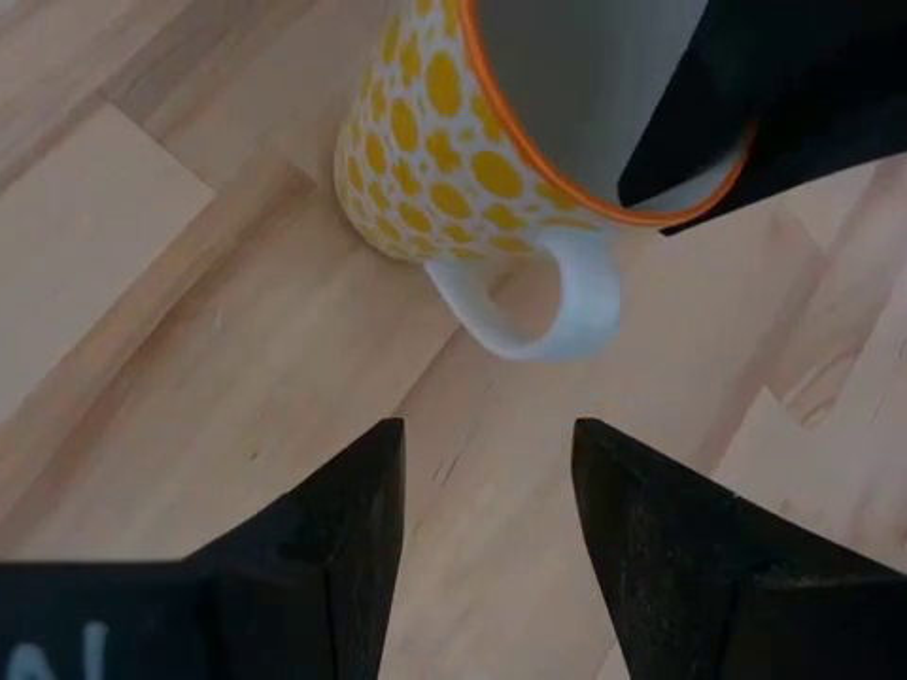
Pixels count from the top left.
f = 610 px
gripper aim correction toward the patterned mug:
0.9 centimetres left / 5.4 centimetres up
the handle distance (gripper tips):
4.6 centimetres
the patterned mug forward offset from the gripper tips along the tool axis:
4.2 centimetres
